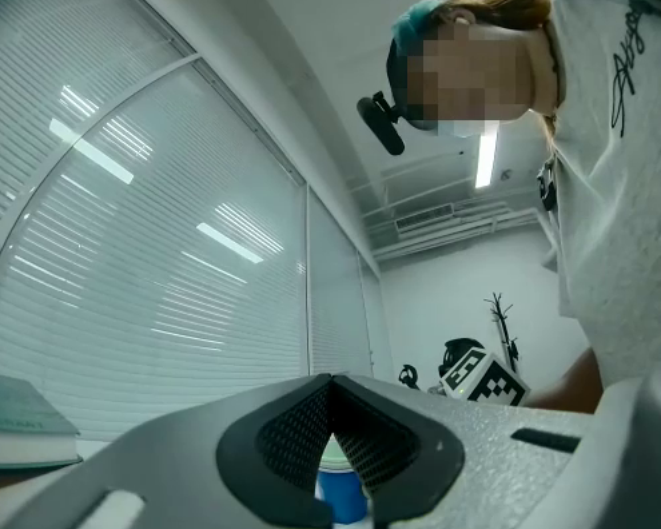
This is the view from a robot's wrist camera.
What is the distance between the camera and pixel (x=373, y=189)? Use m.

It's 2.890 m away.

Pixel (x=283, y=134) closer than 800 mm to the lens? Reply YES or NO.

NO

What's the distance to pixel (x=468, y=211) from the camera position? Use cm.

I'd estimate 276.8 cm.

